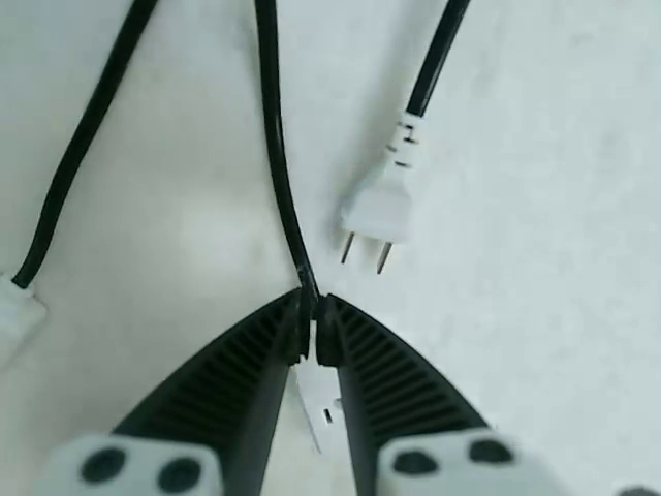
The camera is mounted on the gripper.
Depth reading at the white plug at x=318, y=404, in cm? Roughly is fine. -> Approx. 20 cm.
Taking 4.7 cm as the threshold, is pixel x=409, y=346 beyond it from the camera? Return a boolean. -> True
Is pixel x=253, y=20 more in the foreground than pixel x=432, y=434? Return a boolean. -> False
Looking at this photo, what's the depth of pixel x=55, y=60, in cm? Roughly is fine. -> Approx. 14 cm.
Could you tell me how far apart the white plug at x=318, y=404 and pixel x=541, y=72 really are, in cm? Roughly is fine. -> Approx. 15 cm.
